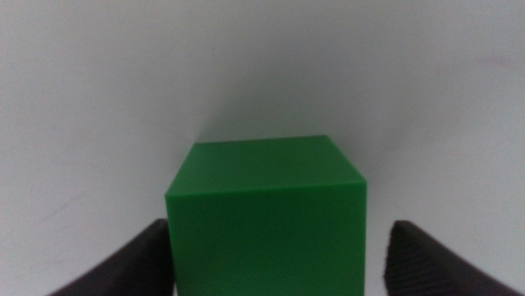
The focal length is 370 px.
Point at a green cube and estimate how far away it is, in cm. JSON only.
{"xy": [267, 196], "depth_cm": 9.5}
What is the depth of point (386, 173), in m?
0.14
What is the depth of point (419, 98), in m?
0.14
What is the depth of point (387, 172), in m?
0.14
